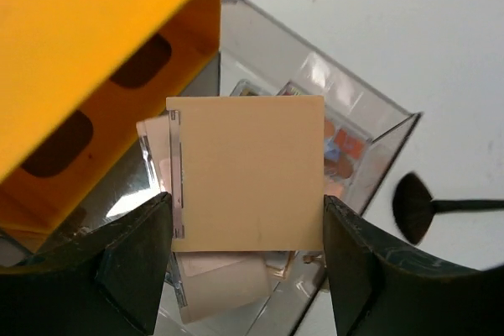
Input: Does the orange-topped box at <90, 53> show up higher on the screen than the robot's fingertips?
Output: Yes
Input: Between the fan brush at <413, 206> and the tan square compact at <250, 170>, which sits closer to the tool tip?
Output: The tan square compact
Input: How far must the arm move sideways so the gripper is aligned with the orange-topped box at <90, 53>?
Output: 7.1 centimeters left
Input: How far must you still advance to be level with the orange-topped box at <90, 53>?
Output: Approximately 4.9 centimeters
